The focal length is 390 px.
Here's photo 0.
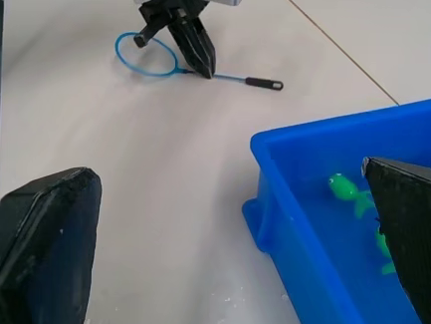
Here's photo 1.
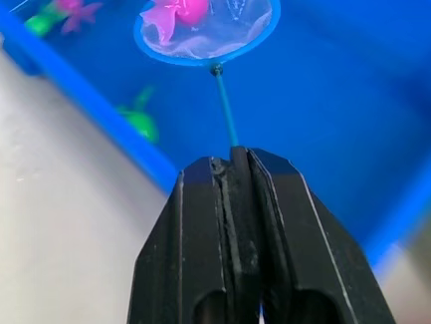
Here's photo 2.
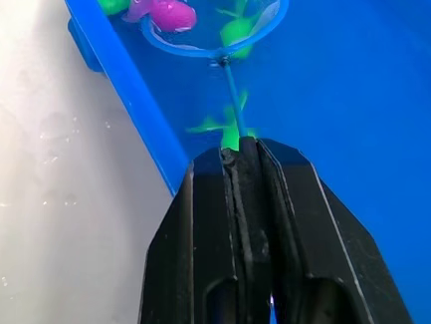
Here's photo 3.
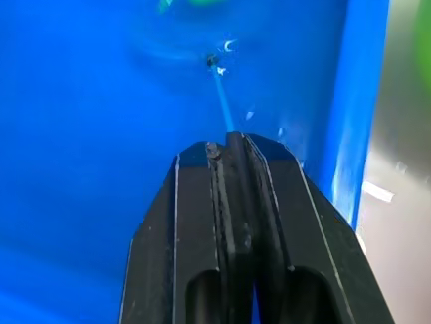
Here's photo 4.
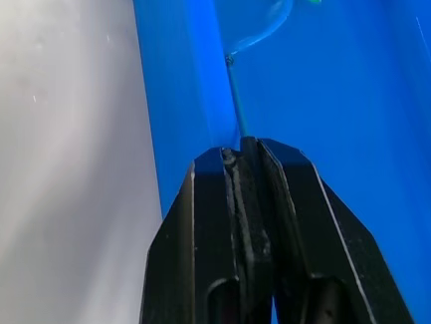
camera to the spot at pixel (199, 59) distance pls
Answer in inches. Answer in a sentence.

The z-distance from the camera to the spot at pixel (199, 59) is 4.3 in.

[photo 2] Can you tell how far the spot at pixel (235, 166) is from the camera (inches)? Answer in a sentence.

The depth at the spot at pixel (235, 166) is 3.1 in.

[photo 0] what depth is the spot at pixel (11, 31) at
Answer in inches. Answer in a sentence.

The distance from the camera to the spot at pixel (11, 31) is 19.3 in.

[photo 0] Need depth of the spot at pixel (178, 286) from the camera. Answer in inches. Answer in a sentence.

The spot at pixel (178, 286) has a depth from the camera of 10.9 in.

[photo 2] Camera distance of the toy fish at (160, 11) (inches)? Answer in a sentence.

The range from the camera to the toy fish at (160, 11) is 7.6 in.

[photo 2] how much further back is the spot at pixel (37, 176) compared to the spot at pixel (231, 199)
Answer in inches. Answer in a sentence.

From the camera, the spot at pixel (37, 176) is more distant than the spot at pixel (231, 199) by 5.6 in.

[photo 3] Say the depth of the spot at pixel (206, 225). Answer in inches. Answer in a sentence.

The spot at pixel (206, 225) appears at a camera distance of 2.4 in.

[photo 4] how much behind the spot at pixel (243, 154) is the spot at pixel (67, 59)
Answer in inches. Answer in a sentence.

With the spot at pixel (243, 154) set to zero depth, the spot at pixel (67, 59) sits at 3.6 in.

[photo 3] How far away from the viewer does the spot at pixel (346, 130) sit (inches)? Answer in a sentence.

In camera coordinates, the spot at pixel (346, 130) has a depth of 3.7 in.

